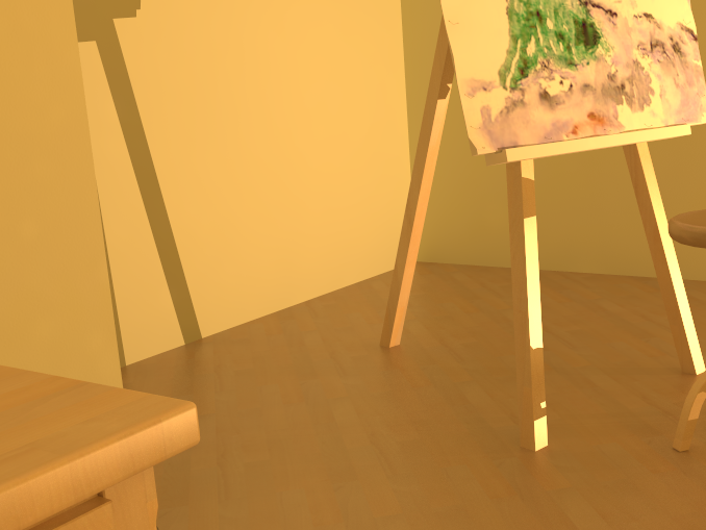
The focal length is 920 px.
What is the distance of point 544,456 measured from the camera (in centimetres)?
221

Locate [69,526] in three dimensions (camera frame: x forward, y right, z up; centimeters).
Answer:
(54, -16, -15)

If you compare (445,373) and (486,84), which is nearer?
(486,84)

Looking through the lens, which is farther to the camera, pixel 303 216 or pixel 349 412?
pixel 303 216

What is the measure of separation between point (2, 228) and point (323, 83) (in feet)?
9.44

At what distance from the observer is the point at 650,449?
220cm

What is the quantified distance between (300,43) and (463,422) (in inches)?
79.9

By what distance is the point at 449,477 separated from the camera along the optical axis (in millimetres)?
2139

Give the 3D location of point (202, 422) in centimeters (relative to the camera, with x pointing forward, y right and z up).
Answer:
(264, -42, -44)

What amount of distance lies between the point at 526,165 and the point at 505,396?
0.72m

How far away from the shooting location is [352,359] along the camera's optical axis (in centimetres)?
312

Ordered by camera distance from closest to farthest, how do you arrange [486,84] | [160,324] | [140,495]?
[140,495] → [486,84] → [160,324]

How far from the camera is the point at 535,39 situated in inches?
89.7

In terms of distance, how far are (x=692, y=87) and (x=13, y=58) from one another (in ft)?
6.72

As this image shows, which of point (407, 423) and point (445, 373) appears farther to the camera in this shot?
point (445, 373)

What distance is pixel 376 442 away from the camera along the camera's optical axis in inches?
94.1

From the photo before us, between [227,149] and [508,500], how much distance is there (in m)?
2.03

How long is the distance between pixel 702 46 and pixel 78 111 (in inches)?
119

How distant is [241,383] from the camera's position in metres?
2.96

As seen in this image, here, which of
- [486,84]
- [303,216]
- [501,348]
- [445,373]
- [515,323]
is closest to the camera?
[486,84]

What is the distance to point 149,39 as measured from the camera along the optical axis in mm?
3258

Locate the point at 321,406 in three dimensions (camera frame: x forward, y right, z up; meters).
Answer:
(2.69, -0.09, -0.41)

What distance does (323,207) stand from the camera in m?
4.09
